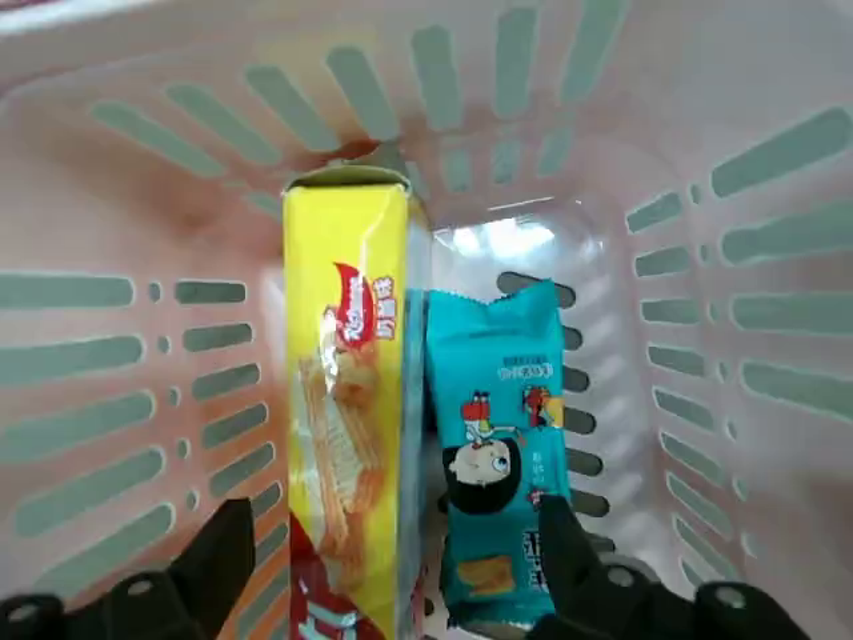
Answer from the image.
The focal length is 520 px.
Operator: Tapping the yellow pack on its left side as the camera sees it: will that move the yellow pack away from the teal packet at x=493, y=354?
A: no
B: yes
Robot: A
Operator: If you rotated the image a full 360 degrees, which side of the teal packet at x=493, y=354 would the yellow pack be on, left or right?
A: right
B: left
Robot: B
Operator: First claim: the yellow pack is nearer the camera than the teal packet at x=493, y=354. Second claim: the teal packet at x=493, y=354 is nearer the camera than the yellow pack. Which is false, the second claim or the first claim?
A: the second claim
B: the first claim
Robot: A
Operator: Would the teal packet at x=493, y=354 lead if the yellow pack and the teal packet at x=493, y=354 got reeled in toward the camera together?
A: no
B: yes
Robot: A
